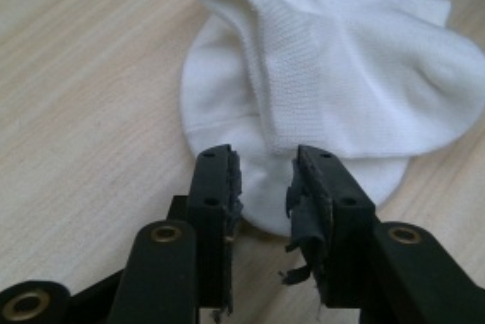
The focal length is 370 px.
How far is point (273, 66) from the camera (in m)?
0.097
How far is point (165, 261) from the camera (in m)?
0.059
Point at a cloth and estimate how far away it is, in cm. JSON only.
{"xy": [329, 67], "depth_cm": 10.1}
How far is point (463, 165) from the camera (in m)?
0.123
